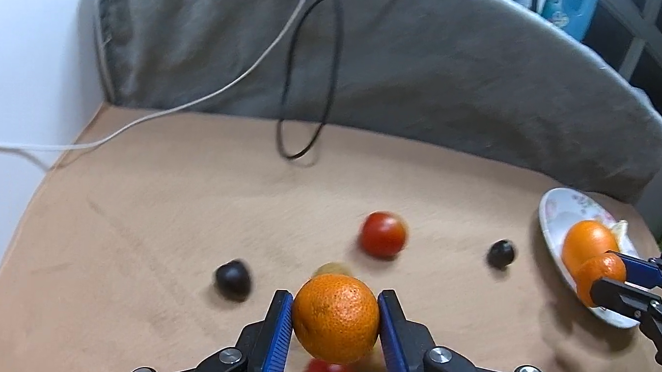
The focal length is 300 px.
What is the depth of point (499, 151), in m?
0.330
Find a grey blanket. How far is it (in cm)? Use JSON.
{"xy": [443, 62], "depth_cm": 25.2}
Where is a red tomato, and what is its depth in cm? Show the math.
Position in the image: (383, 232)
Endpoints: (378, 257), (389, 212)
Apparent size = √((389 - 378)² + (257 - 212)²) = 46 px
Actual size ≈ 3.1 cm
Distance = focal length · actual size / apparent size = 300 · 3.1 / 46 = 20.2 cm
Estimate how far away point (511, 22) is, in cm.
20.8
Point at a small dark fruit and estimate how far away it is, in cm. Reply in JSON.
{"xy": [233, 279], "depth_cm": 16.3}
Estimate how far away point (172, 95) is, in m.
0.275
